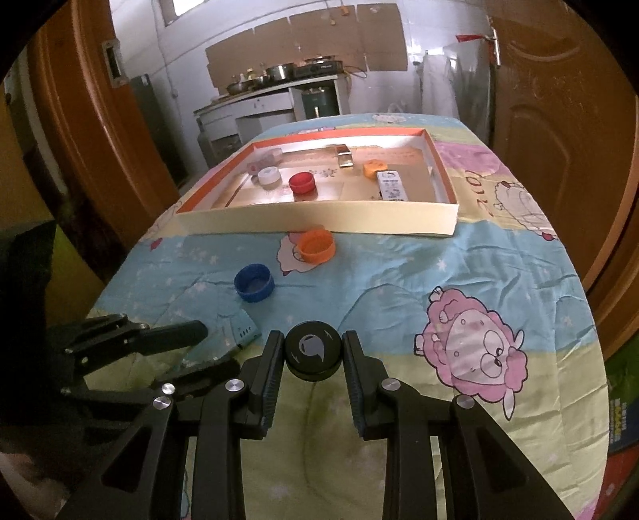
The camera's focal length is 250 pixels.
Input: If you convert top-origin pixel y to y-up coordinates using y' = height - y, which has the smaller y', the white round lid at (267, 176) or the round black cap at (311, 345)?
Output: the round black cap
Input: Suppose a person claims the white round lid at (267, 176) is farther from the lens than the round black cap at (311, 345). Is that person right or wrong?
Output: right
